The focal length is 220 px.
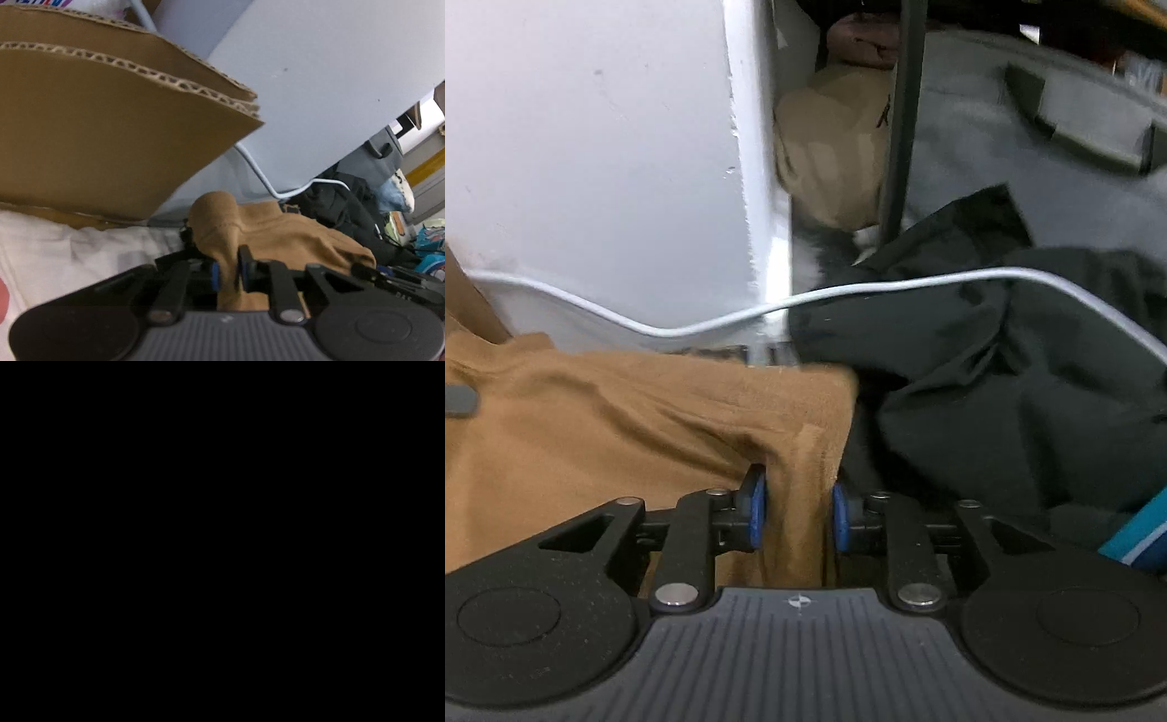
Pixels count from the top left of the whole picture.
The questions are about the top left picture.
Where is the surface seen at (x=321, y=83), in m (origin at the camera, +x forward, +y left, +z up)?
(0.162, -0.083, 0.083)

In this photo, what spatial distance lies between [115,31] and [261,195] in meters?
0.237

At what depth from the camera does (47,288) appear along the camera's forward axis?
0.136 meters

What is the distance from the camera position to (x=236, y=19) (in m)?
0.108

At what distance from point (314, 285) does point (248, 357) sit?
43 millimetres

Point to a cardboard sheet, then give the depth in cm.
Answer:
(87,127), 10.6 cm

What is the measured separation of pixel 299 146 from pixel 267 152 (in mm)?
37

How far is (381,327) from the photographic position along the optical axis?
4.0 cm

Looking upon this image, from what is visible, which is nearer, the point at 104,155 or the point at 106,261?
the point at 104,155

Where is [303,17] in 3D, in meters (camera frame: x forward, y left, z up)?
(0.110, -0.051, 0.109)

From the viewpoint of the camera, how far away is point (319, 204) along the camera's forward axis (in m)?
0.338

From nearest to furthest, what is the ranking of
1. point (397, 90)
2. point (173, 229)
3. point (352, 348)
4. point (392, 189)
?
point (352, 348), point (397, 90), point (173, 229), point (392, 189)

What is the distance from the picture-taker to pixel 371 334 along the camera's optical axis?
0.039 m

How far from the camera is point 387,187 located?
22.50 inches

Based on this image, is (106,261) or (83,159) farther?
(106,261)

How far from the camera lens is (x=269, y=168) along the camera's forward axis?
250 millimetres

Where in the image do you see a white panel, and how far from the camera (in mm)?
[334, 75], 156 mm

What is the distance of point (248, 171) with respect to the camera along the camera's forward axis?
0.237 metres

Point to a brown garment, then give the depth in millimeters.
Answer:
(277, 229), 192 millimeters

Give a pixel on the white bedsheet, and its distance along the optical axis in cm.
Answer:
(63, 250), 16.3 cm

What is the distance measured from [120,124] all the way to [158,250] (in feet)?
0.499
